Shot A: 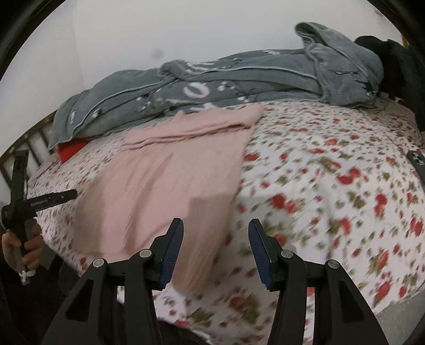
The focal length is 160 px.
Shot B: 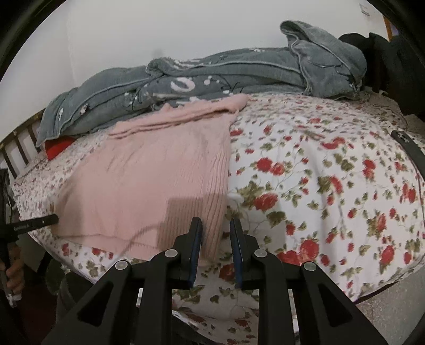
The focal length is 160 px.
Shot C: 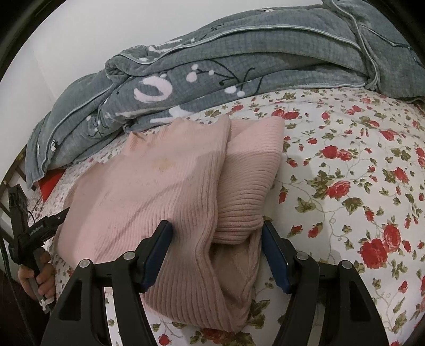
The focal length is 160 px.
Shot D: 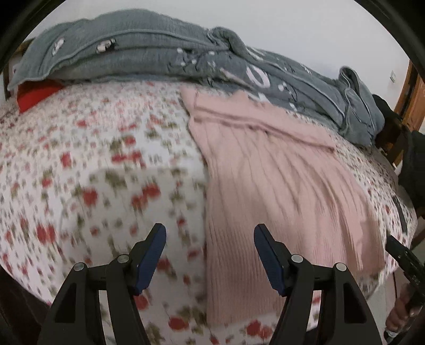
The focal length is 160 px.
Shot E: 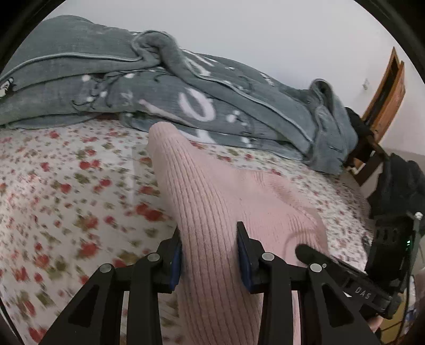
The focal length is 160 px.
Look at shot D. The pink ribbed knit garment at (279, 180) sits 8.0 in from the camera.
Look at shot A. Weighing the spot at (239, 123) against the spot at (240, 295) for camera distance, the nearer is the spot at (240, 295).
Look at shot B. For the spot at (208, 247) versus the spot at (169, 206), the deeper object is the spot at (169, 206).
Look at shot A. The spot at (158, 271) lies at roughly 2.5 in from the camera.
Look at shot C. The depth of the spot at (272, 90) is 9.8 in.
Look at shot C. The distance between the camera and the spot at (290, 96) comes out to 8.8 in.
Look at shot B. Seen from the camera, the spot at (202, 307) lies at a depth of 4.2 in.
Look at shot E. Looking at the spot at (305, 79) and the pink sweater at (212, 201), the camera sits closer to the pink sweater at (212, 201).
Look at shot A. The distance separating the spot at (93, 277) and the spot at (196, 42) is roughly 39.5 in.
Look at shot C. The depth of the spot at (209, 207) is 4.2 in.
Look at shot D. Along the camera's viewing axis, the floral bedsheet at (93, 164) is 6.3 in out.
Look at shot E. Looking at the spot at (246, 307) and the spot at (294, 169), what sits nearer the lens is the spot at (246, 307).
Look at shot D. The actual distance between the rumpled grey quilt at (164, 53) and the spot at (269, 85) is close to 13.9 in.
